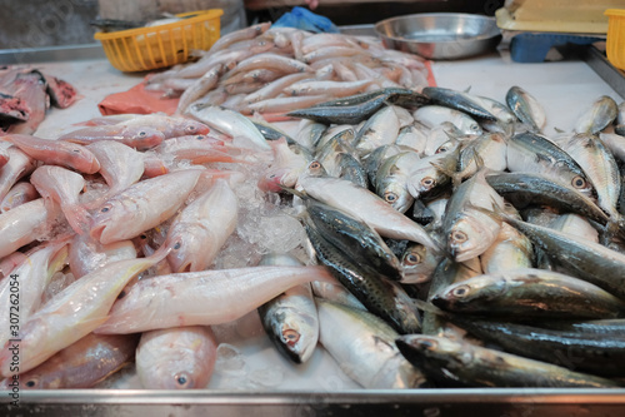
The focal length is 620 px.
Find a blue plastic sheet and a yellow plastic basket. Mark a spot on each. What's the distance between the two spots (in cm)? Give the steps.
Blue plastic sheet: at (305, 21), depth ≈ 161.4 cm
Yellow plastic basket: at (161, 41), depth ≈ 146.9 cm
Offset in the image plane ≈ 35.3 cm
Depth offset = 161.4 - 146.9 = 14.5 cm
Straight-line distance = sqrt(offset in the image plane^2 + depth offset^2) = sqrt(35.3^2 + 14.5^2) = 38.2 cm
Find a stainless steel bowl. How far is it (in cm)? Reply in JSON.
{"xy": [440, 34], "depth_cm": 165.1}
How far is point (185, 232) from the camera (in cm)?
79.9
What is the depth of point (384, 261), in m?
0.755
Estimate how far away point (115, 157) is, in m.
0.903
